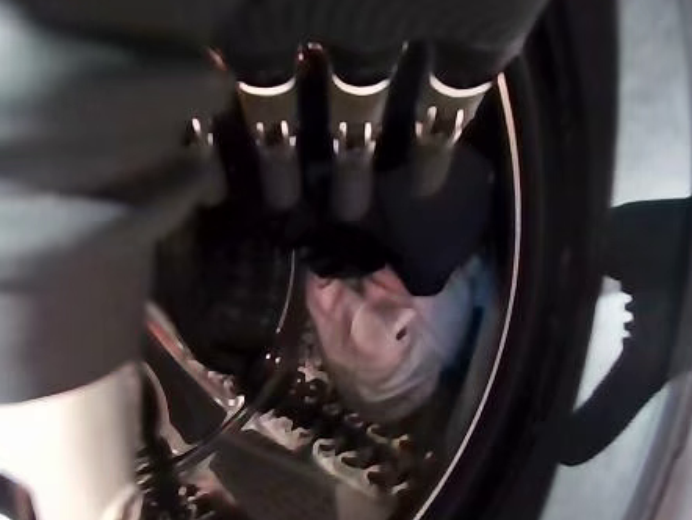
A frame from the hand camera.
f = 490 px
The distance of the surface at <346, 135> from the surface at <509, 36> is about 67 millimeters.
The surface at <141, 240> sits 69 millimeters from the camera.
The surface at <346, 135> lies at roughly 147 millimeters from the camera.
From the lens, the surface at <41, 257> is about 60 millimeters away.
